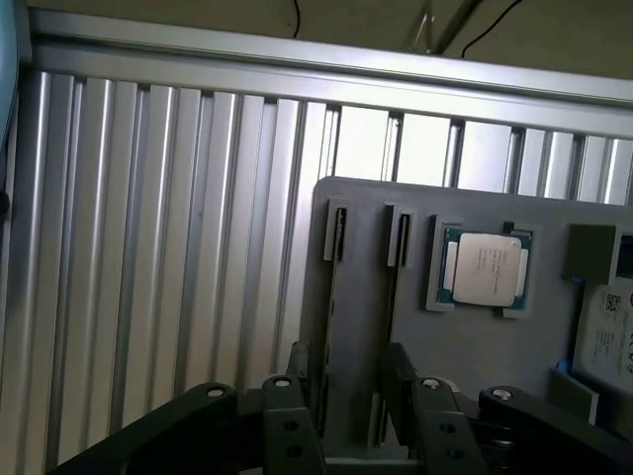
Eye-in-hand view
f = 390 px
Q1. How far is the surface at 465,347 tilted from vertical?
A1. 90 degrees

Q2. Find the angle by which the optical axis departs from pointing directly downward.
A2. 2 degrees

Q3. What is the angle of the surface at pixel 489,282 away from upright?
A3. 90 degrees

